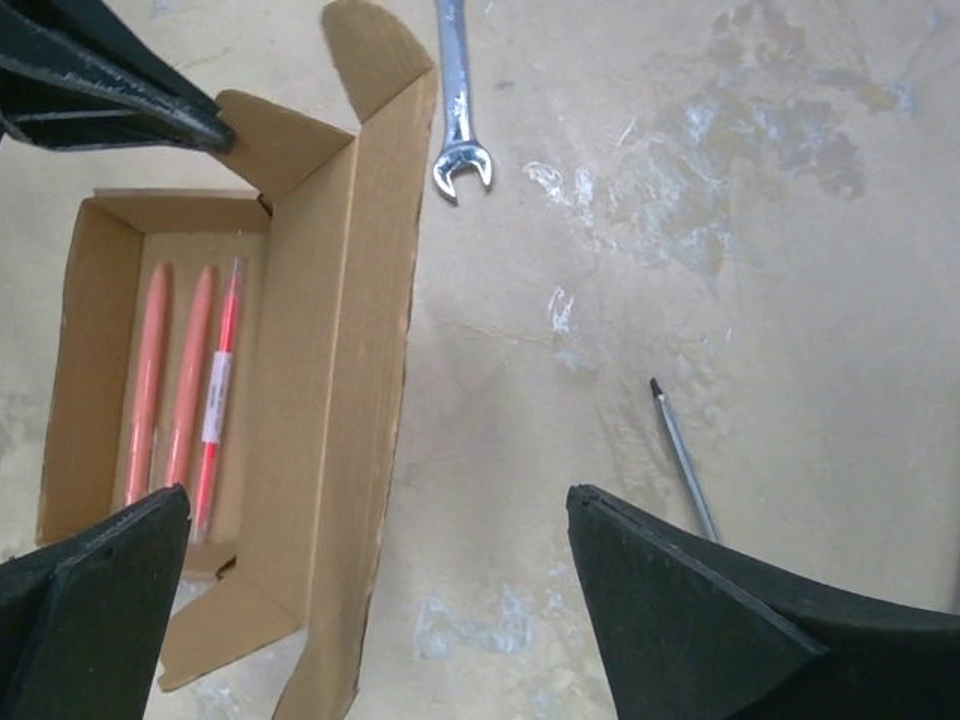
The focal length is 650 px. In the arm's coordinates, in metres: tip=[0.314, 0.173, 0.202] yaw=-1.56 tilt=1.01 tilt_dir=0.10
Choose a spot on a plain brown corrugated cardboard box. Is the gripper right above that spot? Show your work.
Plain brown corrugated cardboard box: at (324, 233)
Where the gripper would land: (435, 490)
Gap right in the picture ≈ -0.032 m
Gap up in the picture ≈ 0.094 m
Picture right, in the arm's axes = (cos(yaw), sin(yaw)) = (cos(-1.56), sin(-1.56)) = (0.011, -1.000)
Picture up, in the arm's axes = (-sin(yaw), cos(yaw)) = (1.000, 0.011)
Move = gap right × picture right + gap up × picture up = -0.032 × (0.011, -1.000) + 0.094 × (1.000, 0.011) = (0.094, 0.033) m
Target = tip + move = (0.314, 0.173) + (0.094, 0.033) = (0.408, 0.206) m
Distance to move = √(0.094² + 0.033²) = 0.100 m
Lined up (within 0.02 m)? 0.100 ≥ 0.02, so no
